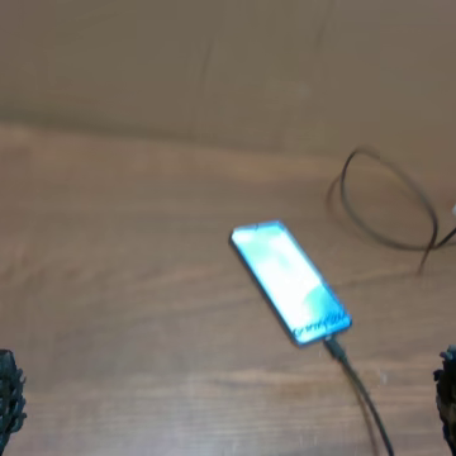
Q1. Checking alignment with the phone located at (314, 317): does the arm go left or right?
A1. right

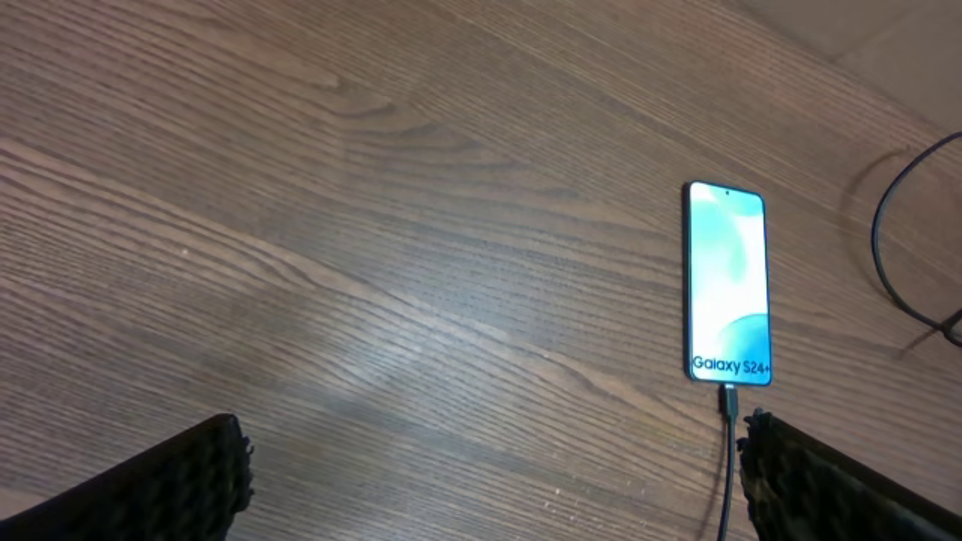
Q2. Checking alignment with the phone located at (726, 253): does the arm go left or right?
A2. right

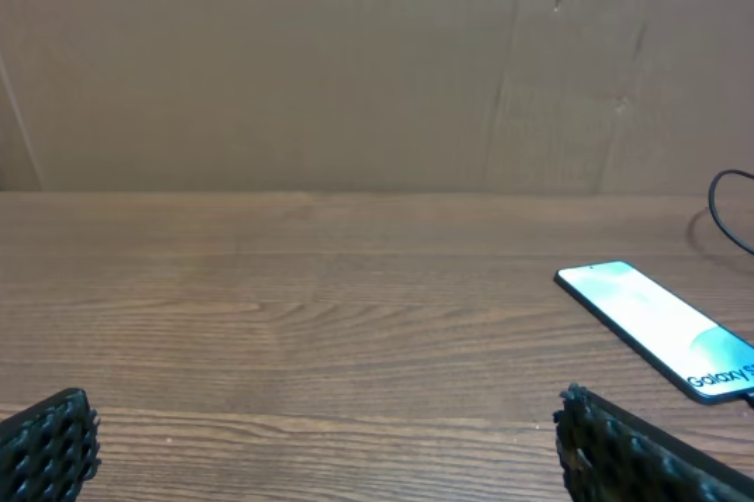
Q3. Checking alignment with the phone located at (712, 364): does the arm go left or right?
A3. right

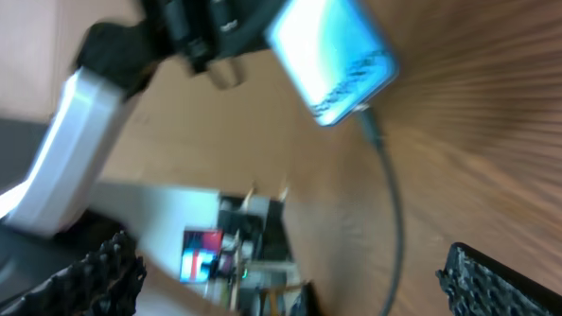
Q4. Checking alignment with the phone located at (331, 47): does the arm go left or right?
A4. right

